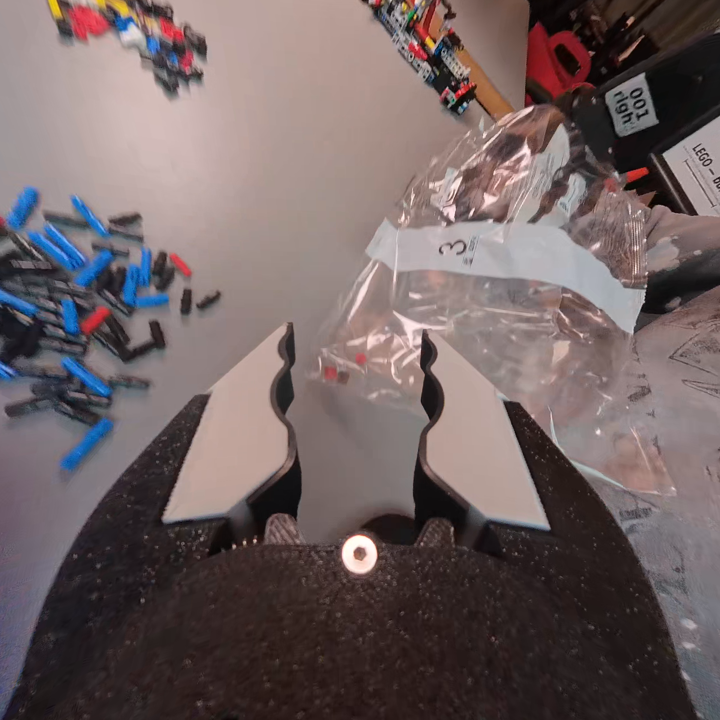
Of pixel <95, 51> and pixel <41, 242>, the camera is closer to pixel <41, 242>.
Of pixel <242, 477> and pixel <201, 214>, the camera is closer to pixel <242, 477>.
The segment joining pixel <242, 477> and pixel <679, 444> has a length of 298mm.
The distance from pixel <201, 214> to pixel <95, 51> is 126mm.
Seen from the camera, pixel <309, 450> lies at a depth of 192mm.
